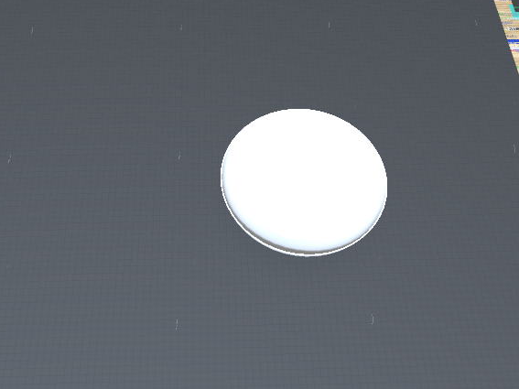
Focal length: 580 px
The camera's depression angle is 63 deg.
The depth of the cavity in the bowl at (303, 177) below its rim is 5.4 cm.
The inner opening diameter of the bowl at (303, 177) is 20.1 cm.
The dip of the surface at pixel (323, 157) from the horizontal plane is 41 deg.
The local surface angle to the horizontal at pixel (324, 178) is 0 deg.
